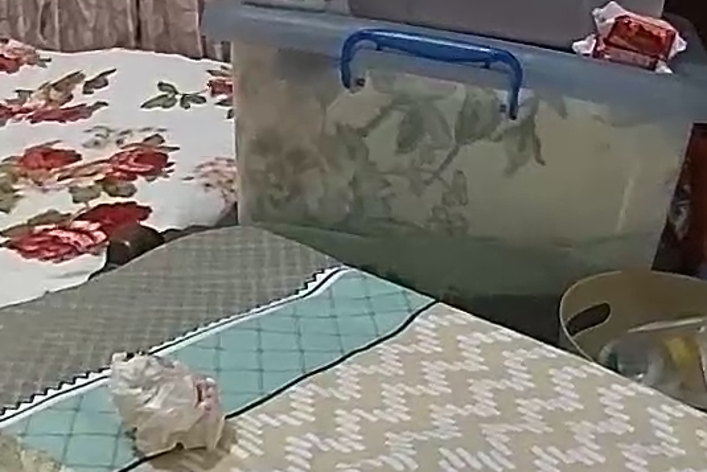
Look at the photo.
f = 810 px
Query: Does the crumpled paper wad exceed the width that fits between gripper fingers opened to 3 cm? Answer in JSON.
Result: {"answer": true}
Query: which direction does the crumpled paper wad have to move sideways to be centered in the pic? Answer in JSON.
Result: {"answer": "right"}
